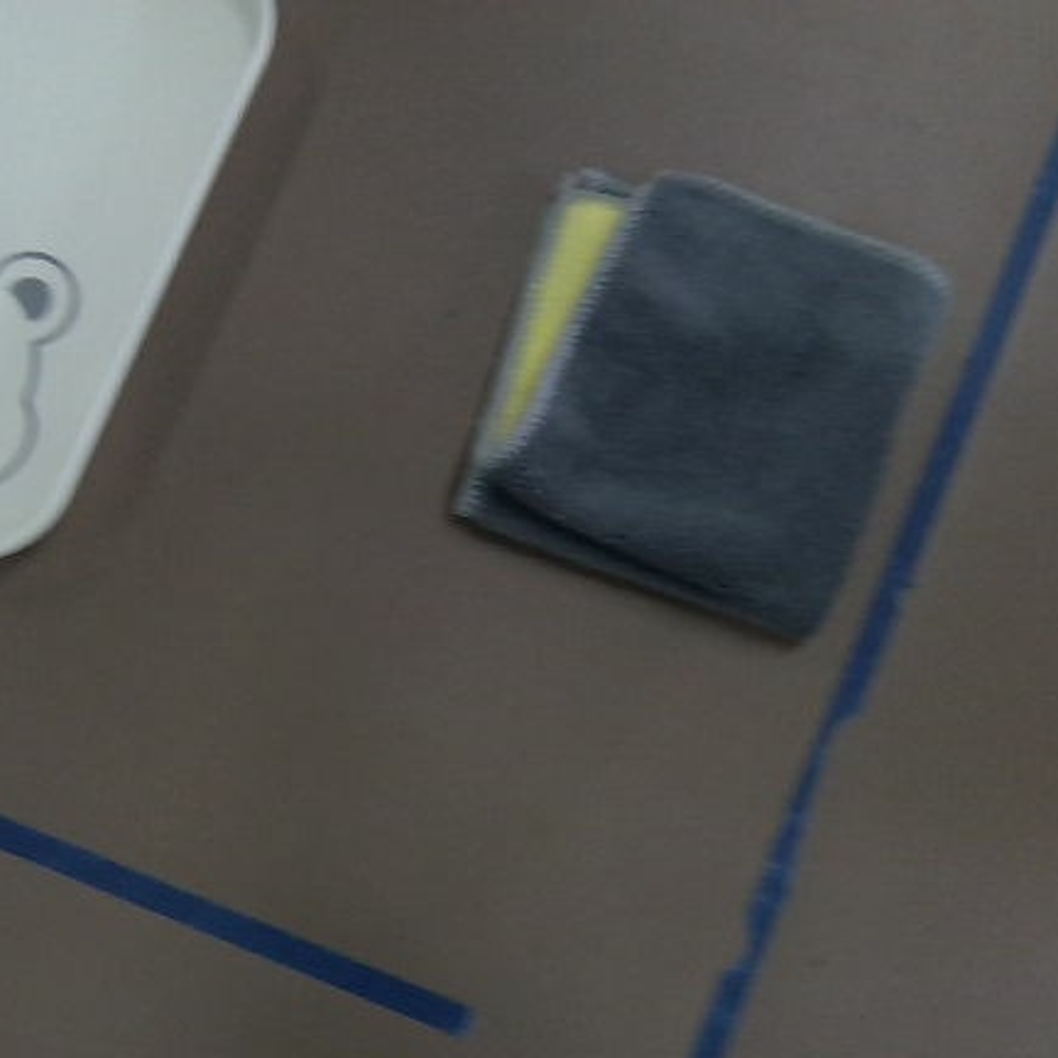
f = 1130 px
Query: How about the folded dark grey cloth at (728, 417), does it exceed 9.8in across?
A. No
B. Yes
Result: A. No
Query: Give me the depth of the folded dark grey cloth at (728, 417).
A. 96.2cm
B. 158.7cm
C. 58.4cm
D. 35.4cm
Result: D. 35.4cm
